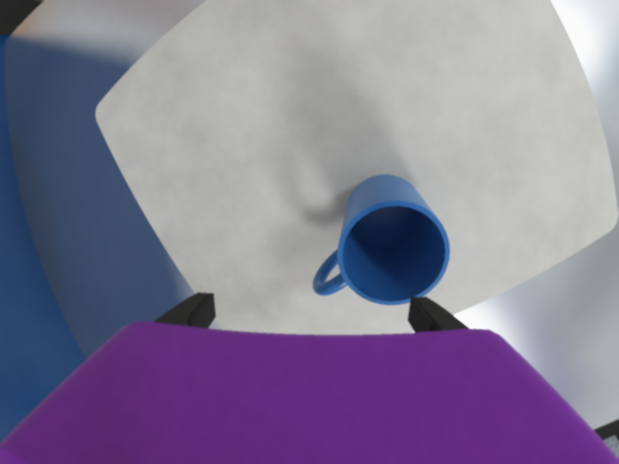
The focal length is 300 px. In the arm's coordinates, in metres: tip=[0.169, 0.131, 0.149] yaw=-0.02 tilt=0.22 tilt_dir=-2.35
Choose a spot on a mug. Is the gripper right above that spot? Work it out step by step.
Mug: pixel (387, 245)
Where the gripper would land: (336, 224)
Error right in the picture ~ 0.046 m
Error up in the picture ~ -0.014 m
Picture right, in the arm's axes = (cos(yaw), sin(yaw)) = (cos(-0.02), sin(-0.02)) = (1.000, -0.020)
Picture up, in the arm's axes = (-sin(yaw), cos(yaw)) = (0.020, 1.000)
Move = error right * picture right + error up * picture up = 0.046 * (1.000, -0.020) + (-0.014) * (0.020, 1.000) = (0.046, -0.015) m
New position = tip + move = (0.169, 0.131) + (0.046, -0.015) = (0.215, 0.116) m
Length of the move = sqrt(0.046**2 + (-0.015)**2) = 0.048 m
Lined up (within 0.02 m)? 0.048 >= 0.02, so no
